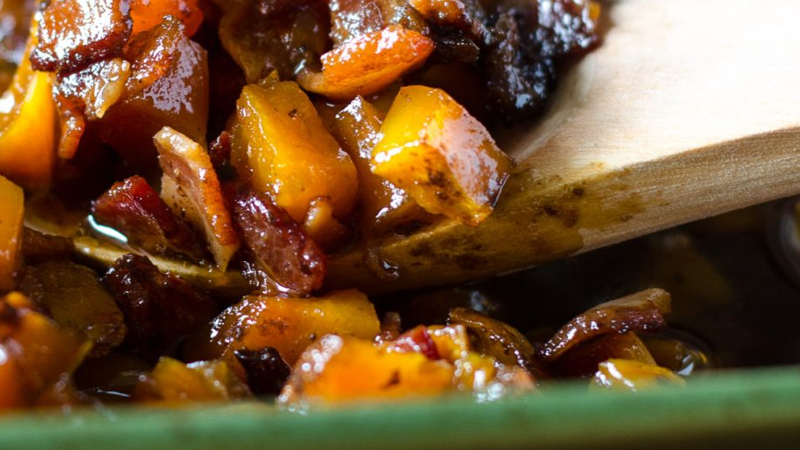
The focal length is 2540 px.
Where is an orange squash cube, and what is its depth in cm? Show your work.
Position in the image: (291, 322)
Opposite edges: (207, 334), (377, 313)
Span in the image = √((377 - 207)² + (334 - 313)²) = 171 px
Physical span ≈ 1.8 cm
Depth = focal length · physical span / span in the image = 2540 · 1.8 / 171 = 26.7 cm
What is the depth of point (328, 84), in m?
0.276
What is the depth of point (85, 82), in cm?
27.6
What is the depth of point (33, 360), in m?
0.250
